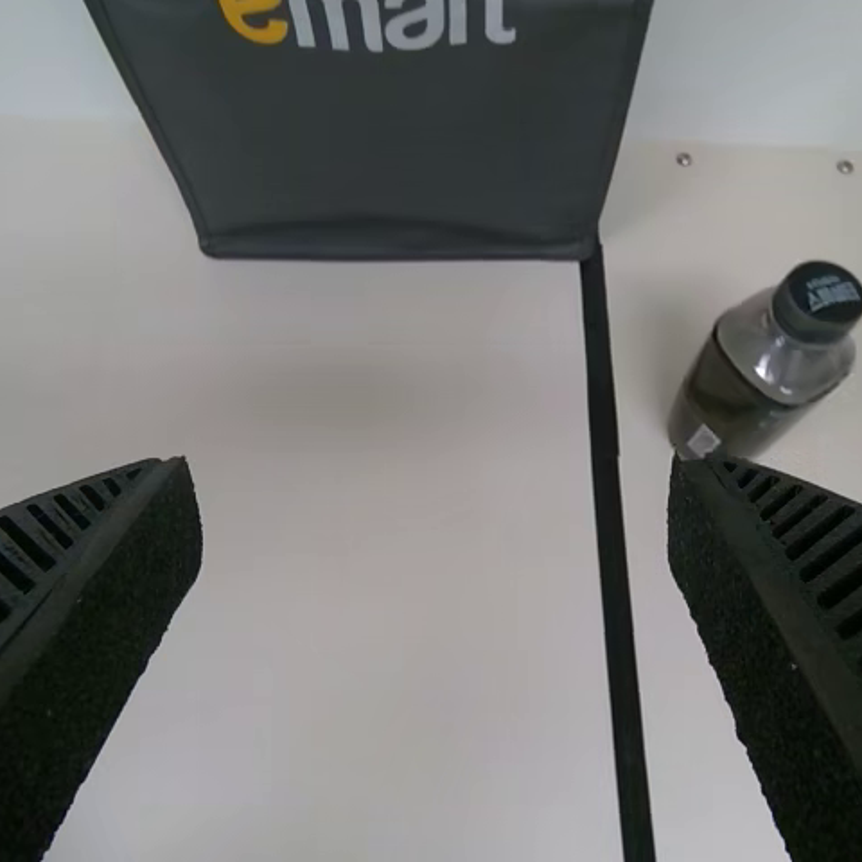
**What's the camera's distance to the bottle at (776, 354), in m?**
0.352

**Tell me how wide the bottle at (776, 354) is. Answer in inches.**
2.6

